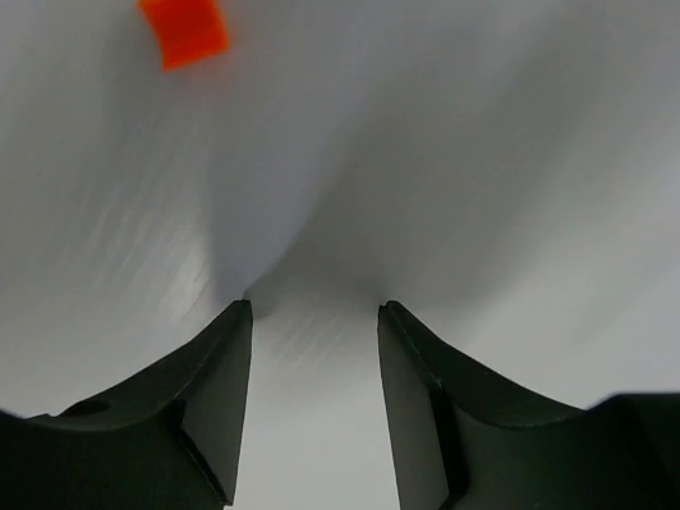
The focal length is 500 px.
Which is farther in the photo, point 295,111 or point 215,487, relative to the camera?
point 295,111

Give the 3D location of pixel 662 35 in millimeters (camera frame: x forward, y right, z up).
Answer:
(122, 79, 54)

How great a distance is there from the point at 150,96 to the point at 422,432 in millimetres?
97

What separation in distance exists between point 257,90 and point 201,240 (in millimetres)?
44

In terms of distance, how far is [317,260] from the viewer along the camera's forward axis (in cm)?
14.2

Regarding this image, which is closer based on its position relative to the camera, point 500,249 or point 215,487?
point 215,487

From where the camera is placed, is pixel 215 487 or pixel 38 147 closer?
pixel 215 487

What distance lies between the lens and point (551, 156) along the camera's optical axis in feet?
0.44

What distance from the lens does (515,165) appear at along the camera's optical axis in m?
0.13

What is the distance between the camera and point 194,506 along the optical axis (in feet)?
0.26

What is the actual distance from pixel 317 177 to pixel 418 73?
3.6cm

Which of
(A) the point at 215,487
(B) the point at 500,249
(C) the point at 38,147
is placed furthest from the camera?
(B) the point at 500,249

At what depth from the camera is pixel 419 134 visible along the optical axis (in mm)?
129

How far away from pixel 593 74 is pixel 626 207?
4.0 centimetres

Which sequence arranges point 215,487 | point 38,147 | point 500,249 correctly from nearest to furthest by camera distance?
point 215,487, point 38,147, point 500,249

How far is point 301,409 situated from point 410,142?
93 millimetres

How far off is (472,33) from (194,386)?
0.327ft

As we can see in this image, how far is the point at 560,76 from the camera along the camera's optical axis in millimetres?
125

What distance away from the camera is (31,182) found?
0.13m

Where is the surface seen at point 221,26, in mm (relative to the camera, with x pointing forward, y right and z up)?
(111, -27, 52)

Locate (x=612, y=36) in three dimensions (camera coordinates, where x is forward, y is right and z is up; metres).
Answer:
(0.122, 0.066, 0.053)

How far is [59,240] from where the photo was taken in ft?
0.44

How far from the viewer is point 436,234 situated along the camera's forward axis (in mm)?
142
